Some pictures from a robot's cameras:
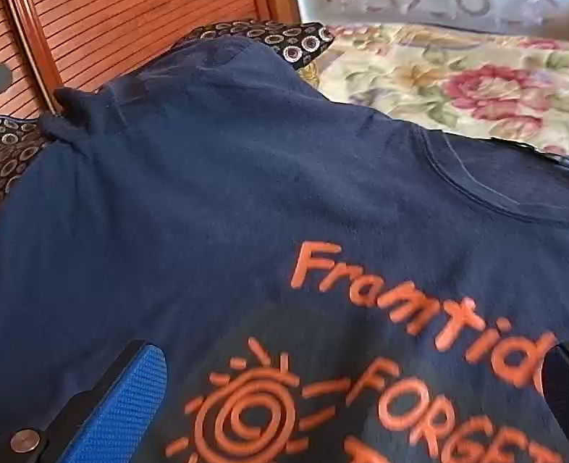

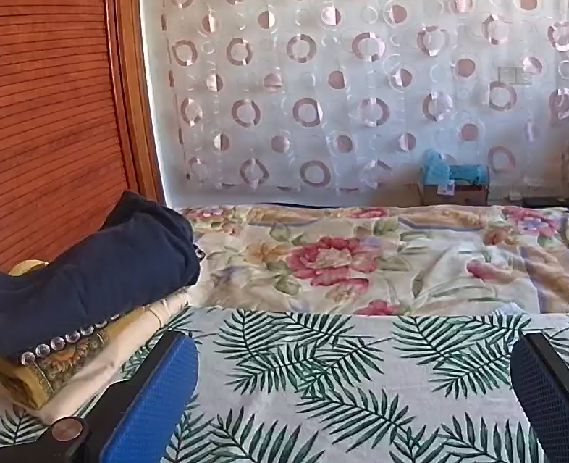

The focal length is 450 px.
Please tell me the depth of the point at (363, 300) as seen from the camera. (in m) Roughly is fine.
Around 1.05 metres.
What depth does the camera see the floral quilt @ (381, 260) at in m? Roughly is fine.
Around 1.22 metres.
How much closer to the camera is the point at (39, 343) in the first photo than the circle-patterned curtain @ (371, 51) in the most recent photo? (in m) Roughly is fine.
1.71 metres.
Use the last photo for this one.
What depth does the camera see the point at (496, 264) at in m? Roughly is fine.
Around 1.10 metres.
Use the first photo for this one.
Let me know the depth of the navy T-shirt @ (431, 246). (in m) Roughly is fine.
Around 0.21 metres.
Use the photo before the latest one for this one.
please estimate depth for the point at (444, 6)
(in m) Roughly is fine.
Around 1.72 metres.
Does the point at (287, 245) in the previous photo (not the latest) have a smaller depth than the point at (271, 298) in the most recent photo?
Yes.
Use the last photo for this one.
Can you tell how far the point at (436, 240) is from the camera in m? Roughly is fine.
Around 1.28 metres.
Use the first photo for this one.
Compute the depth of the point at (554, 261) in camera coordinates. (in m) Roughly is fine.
Around 0.18 metres.
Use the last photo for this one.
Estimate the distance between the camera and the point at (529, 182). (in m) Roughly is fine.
Around 1.92 metres.
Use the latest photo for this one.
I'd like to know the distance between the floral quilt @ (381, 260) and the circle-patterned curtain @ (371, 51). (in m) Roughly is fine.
Around 1.17 metres.
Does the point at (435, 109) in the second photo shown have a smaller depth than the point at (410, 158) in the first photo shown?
No.
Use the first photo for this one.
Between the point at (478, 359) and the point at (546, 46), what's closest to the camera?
The point at (478, 359).
